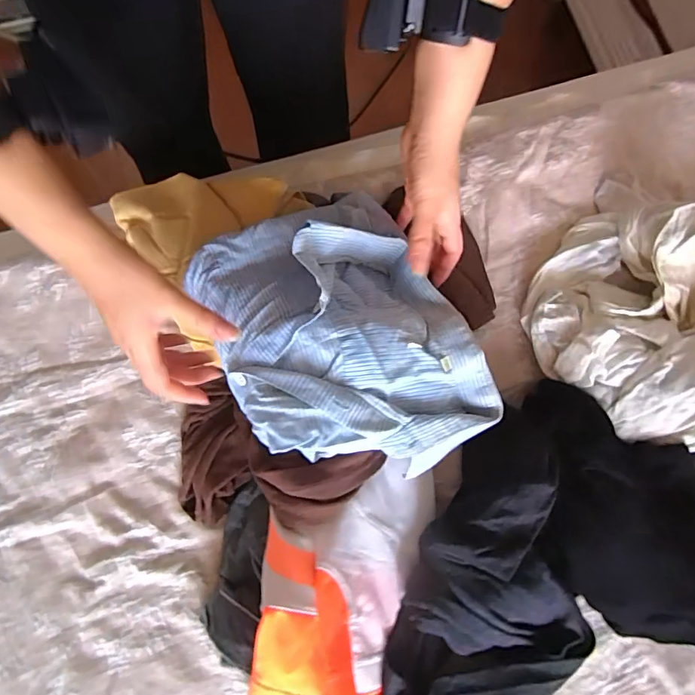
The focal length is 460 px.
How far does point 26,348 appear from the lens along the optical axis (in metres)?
0.468

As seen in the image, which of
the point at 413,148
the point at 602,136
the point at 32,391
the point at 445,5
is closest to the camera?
the point at 445,5

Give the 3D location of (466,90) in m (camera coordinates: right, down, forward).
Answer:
(0.090, -0.195, 0.348)

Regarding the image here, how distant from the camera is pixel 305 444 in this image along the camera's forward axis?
329mm

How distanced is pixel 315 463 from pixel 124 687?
0.881 ft

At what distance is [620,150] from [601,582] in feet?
1.492

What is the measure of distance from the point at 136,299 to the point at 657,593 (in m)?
0.462

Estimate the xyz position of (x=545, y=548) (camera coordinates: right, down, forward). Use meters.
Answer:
(0.173, 0.175, 0.406)

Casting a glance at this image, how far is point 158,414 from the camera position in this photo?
0.458 metres

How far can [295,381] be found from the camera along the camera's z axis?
0.342 metres

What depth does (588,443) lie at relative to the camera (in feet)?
1.336

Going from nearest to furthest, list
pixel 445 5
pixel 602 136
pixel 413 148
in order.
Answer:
pixel 445 5 → pixel 413 148 → pixel 602 136

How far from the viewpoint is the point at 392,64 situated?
28.12 inches

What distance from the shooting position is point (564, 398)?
0.440 metres

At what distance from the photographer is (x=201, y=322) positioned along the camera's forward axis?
0.331 metres

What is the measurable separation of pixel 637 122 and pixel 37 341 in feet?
2.330

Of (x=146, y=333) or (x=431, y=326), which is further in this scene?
(x=431, y=326)

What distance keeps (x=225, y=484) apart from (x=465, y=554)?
217mm

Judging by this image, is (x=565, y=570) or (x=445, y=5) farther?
(x=565, y=570)

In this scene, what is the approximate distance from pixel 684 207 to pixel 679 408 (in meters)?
0.183

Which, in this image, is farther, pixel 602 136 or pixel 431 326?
pixel 602 136

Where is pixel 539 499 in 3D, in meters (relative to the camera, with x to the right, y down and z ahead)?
(0.153, 0.121, 0.370)

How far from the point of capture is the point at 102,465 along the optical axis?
44.6 cm
